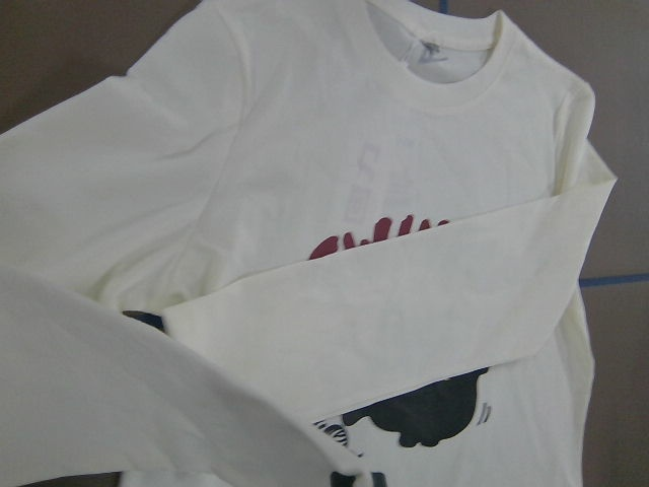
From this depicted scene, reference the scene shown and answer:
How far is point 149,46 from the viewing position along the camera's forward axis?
30.4 centimetres

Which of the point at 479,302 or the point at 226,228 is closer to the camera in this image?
the point at 226,228

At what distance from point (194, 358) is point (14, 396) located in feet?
0.32

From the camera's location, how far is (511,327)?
459 mm

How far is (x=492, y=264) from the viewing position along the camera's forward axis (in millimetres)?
451

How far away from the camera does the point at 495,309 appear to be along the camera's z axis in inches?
17.72

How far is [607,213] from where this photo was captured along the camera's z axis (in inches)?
21.64

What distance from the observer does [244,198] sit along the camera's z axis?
0.34 meters

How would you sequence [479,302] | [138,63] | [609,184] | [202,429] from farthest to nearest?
[609,184] → [479,302] → [138,63] → [202,429]

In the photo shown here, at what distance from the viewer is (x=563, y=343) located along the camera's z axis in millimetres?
496

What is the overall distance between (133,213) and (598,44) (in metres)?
0.54

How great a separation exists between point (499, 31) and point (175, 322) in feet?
1.31

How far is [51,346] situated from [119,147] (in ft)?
0.43

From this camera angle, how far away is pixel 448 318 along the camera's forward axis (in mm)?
425

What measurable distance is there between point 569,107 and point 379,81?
25.3 cm

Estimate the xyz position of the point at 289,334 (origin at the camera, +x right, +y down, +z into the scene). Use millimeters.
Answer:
(-26, 65, 351)

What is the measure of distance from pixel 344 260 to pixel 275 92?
0.14 m

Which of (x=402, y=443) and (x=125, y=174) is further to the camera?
(x=402, y=443)

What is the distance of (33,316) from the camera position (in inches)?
8.64

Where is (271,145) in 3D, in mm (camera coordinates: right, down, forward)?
(-39, -74, 345)

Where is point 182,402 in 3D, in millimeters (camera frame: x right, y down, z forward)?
(-66, 72, 219)

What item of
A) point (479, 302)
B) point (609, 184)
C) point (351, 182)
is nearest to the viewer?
point (351, 182)

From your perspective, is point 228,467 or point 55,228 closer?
point 228,467
